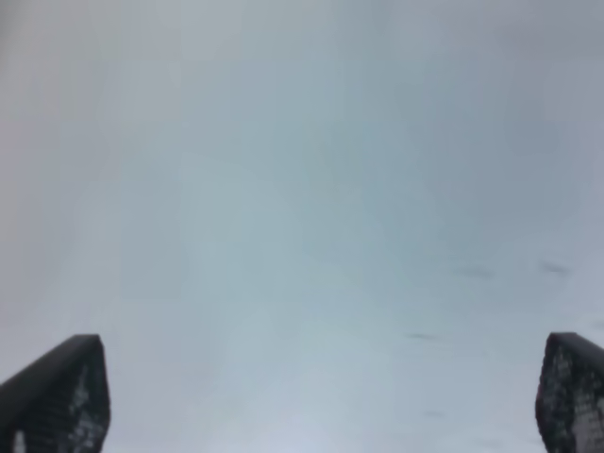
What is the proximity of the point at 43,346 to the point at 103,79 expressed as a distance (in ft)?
0.384

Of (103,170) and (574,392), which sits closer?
(574,392)

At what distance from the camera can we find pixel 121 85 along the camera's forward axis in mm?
221

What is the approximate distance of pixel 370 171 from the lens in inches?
8.67

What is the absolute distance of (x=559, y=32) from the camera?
8.12 inches

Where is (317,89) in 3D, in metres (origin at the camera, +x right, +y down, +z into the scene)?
(0.007, -0.053, 0.215)

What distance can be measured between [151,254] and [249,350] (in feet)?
0.187

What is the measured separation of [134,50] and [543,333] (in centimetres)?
19.4

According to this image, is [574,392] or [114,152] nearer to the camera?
[574,392]

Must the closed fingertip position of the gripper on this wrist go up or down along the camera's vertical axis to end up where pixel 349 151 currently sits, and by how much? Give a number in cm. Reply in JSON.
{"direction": "up", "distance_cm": 6.1}

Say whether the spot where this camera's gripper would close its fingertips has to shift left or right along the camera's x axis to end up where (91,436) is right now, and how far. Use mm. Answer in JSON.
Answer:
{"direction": "left", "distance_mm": 45}

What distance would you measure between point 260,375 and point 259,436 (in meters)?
0.028

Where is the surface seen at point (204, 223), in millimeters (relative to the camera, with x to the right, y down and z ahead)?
(-39, -3, 229)

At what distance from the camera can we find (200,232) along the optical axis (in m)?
0.230

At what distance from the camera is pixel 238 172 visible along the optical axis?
224mm

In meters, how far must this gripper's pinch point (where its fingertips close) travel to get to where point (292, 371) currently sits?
0.123

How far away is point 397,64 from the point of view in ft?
0.695

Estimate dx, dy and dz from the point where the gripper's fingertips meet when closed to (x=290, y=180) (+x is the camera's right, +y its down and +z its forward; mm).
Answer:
(-8, -50, 103)

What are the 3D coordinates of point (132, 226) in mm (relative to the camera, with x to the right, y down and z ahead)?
(-68, -2, 231)

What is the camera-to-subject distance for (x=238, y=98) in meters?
0.218

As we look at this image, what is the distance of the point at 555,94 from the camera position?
0.210 metres

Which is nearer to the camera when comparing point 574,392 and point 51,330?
point 574,392

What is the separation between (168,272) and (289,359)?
0.062 metres

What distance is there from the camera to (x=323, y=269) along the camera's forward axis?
22.9 centimetres

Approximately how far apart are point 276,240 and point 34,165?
0.333 ft
